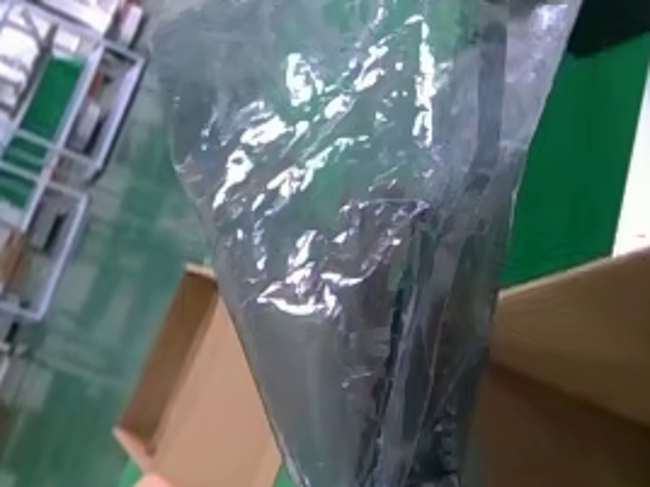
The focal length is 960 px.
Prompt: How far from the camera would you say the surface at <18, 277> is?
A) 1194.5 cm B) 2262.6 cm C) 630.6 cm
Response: C)

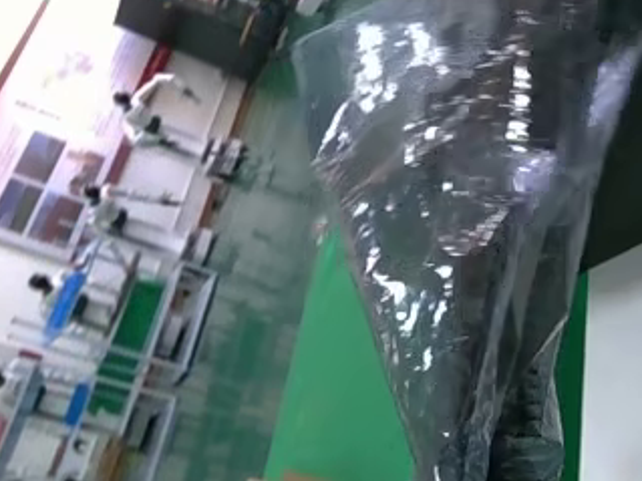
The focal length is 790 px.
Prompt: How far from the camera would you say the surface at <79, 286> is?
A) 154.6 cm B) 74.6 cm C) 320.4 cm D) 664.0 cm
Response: D)

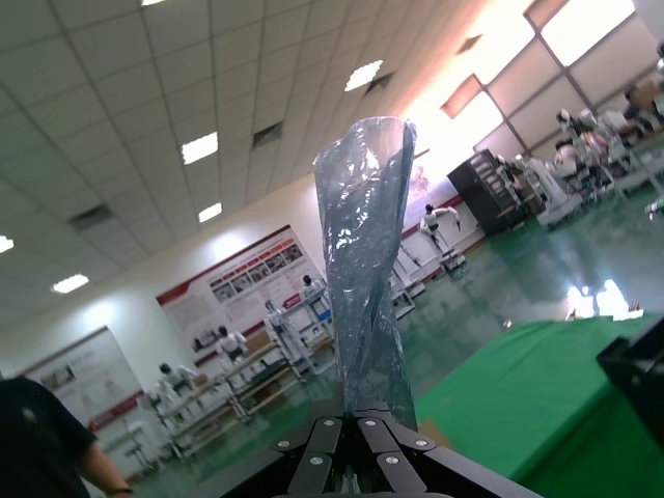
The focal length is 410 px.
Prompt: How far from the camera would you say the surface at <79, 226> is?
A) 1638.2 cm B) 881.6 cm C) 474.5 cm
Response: C)

